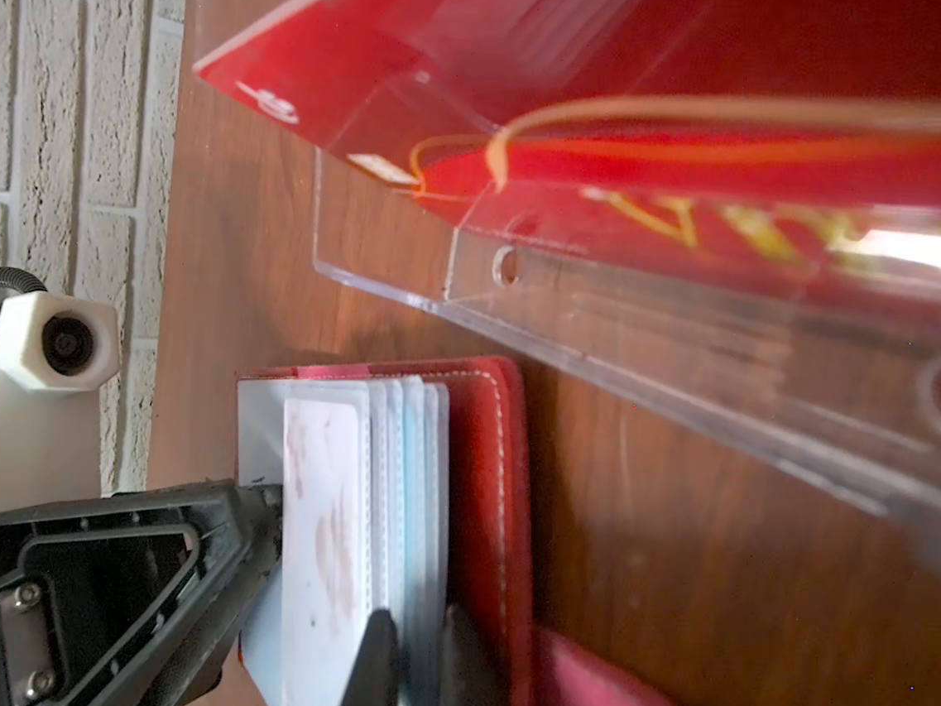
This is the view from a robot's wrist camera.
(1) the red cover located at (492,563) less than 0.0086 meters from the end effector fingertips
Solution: No.
